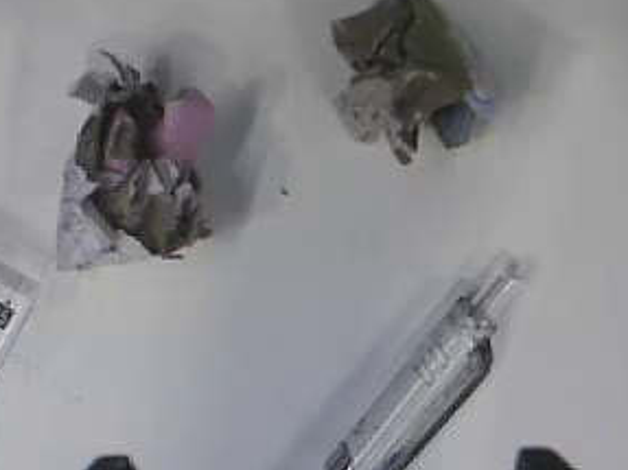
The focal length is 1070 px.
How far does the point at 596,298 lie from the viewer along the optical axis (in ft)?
0.784

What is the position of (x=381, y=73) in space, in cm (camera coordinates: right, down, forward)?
(1.4, -3.4, 22.3)

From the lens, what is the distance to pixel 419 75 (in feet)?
0.691

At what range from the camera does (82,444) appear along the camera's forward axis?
253mm

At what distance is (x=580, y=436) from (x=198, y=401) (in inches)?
3.47

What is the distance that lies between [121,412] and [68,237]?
2.01 inches

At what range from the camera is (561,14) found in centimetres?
23.6

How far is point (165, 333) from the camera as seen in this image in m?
0.249

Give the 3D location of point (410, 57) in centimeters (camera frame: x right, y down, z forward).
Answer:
(1.9, -3.6, 21.7)

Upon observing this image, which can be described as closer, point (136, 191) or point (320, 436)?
point (136, 191)

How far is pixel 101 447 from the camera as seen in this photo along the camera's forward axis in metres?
0.253

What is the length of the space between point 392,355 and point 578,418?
4.4 cm

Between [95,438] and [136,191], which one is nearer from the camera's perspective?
[136,191]

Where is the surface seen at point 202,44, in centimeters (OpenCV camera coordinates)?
(-2.5, -4.3, 24.4)

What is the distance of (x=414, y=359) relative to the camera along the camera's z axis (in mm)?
238

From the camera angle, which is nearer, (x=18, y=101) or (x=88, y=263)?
(x=88, y=263)

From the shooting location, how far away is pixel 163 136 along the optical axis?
8.86 inches

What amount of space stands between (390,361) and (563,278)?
4.3 centimetres

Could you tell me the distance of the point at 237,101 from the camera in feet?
0.802

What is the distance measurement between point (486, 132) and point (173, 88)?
0.072 m
